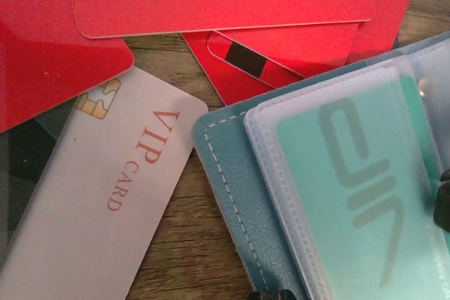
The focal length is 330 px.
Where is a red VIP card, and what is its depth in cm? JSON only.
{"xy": [105, 13], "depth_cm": 8.1}
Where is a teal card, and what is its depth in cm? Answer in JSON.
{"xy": [360, 159], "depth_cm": 9.3}
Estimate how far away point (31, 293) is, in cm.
7.9
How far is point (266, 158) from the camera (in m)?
0.085
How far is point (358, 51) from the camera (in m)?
0.104
